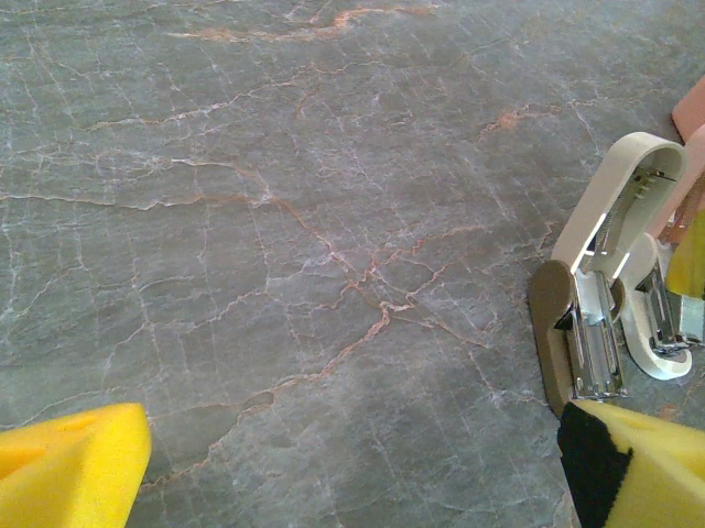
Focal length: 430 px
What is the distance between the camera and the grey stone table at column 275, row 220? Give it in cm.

17.4 cm

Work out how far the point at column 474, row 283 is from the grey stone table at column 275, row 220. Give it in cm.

8.8 cm

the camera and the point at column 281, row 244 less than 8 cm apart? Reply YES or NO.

NO

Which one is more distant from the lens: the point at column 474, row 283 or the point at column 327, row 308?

The point at column 474, row 283

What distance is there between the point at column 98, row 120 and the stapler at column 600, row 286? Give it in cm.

21.5 cm

